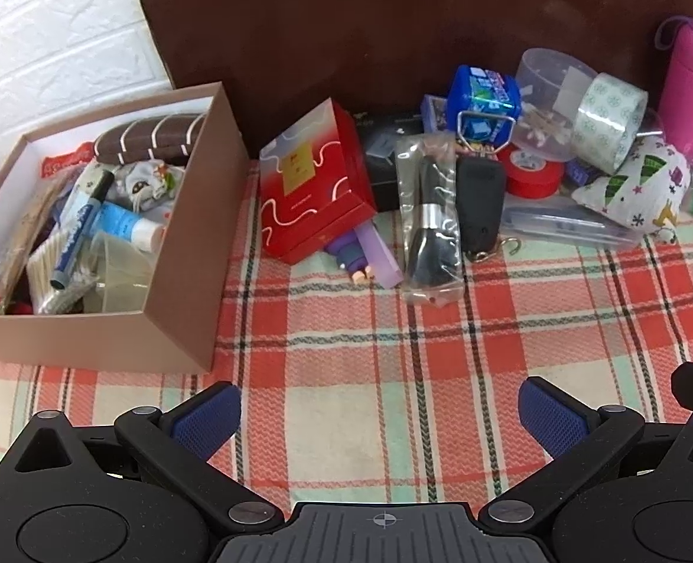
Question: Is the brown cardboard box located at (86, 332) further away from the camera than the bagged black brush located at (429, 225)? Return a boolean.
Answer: False

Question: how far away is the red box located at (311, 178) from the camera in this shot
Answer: The z-distance from the camera to the red box located at (311, 178) is 385 mm.

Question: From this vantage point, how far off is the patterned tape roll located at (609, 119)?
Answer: The patterned tape roll located at (609, 119) lies at roughly 312 mm from the camera.

